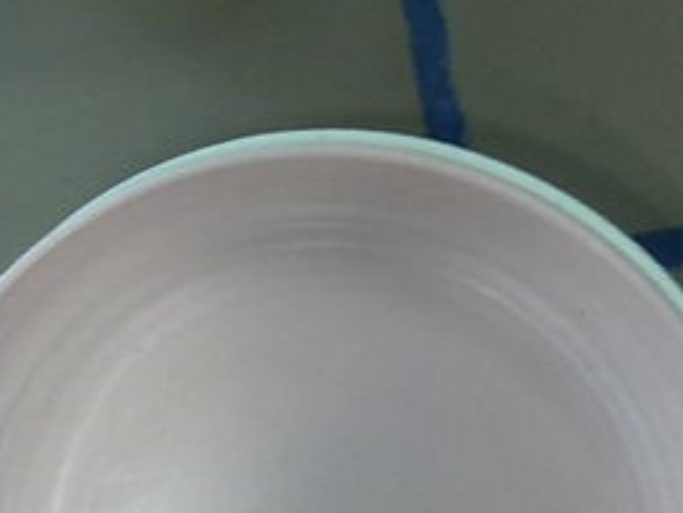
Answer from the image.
viewer distance to the surface at (x=665, y=341) - 26.9 cm
estimated depth of the surface at (x=129, y=239) - 27.9 cm
the surface at (x=655, y=153) distance from the surface at (x=210, y=77) - 10.8 cm
straight-line distance the surface at (x=545, y=145) to the surface at (x=354, y=276) - 5.6 cm
distance between the surface at (x=665, y=341) and the surface at (x=129, y=239) - 12.3 cm
depth reading for the surface at (x=155, y=451) - 29.7 cm
